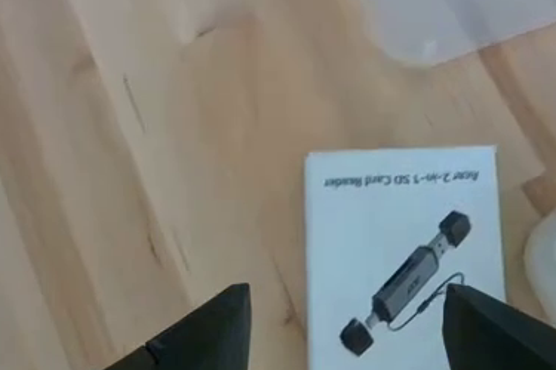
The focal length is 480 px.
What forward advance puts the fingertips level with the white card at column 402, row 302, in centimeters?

approx. 9 cm

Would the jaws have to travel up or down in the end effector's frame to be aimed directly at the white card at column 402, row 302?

down

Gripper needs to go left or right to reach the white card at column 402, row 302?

right

